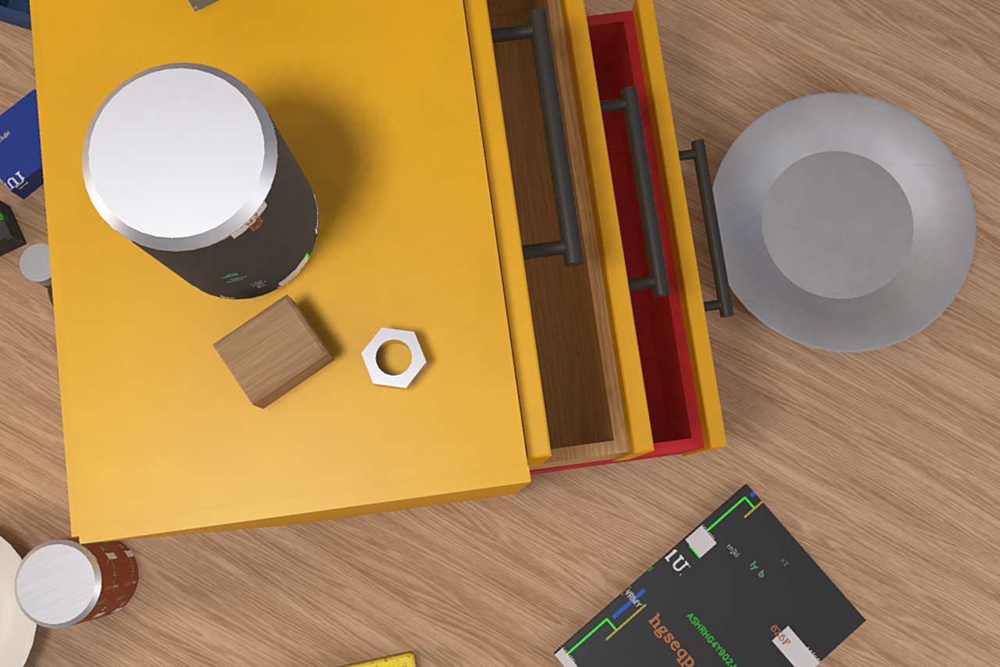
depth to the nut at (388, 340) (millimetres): 512
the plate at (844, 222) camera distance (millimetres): 1115
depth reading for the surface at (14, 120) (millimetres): 1100
